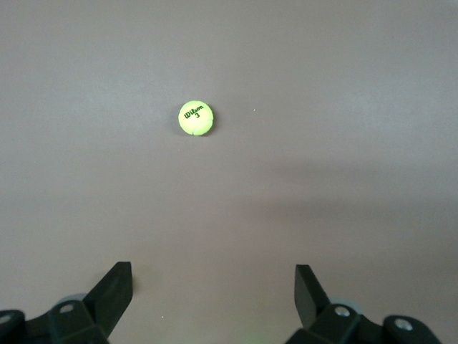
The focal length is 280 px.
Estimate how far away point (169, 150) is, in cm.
60.6
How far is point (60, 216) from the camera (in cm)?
62.7
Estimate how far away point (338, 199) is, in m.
0.625
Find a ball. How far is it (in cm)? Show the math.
Location: (195, 118)
Endpoints: (178, 118), (213, 118)
Apparent size = 213 − 178 = 35 px
Real size ≈ 6.9 cm
Depth = focal length × real size / apparent size = 280 × 6.9 / 35 = 55.2 cm
